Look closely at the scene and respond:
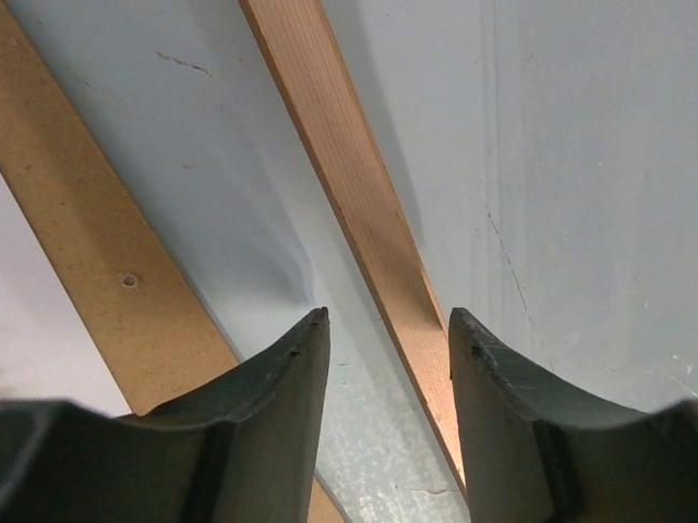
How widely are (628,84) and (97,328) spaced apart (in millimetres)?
197

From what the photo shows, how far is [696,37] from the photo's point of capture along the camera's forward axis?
16.3 centimetres

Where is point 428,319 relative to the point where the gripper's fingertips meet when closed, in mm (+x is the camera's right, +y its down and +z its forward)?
(14, 0, 8)

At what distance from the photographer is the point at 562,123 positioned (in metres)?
0.161

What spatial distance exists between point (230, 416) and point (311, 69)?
0.314 ft

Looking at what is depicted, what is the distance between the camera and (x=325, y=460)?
0.178 meters

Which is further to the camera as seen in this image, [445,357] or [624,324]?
[624,324]

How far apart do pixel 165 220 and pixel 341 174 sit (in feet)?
0.175

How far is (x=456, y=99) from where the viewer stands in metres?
0.150

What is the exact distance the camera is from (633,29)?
15.7cm

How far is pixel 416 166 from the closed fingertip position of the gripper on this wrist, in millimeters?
52

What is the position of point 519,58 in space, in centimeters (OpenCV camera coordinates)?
(5.7, -6.8, 15.1)

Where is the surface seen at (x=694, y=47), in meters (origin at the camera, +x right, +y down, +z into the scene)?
(0.130, -0.081, 0.164)

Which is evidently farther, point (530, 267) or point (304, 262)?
point (530, 267)

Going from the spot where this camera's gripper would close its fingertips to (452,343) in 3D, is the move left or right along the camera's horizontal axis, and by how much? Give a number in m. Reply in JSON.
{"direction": "right", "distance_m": 0.019}

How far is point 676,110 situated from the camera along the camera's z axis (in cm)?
16.9

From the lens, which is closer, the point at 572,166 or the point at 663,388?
the point at 572,166

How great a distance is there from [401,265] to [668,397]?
0.546ft

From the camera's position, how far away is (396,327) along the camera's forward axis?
0.157m

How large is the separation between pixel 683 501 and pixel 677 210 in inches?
7.50

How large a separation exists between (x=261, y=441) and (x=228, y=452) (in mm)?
15

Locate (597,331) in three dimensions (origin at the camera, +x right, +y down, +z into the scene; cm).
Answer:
(10.6, 3.0, 19.1)

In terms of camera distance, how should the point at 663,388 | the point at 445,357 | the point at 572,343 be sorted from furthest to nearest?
the point at 663,388 → the point at 572,343 → the point at 445,357

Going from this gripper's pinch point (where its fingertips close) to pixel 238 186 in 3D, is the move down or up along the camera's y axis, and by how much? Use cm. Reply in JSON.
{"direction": "up", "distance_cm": 4.1}

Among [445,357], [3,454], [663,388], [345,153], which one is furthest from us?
[663,388]

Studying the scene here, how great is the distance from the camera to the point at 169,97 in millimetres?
133

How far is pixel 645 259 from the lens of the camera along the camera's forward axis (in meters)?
0.186
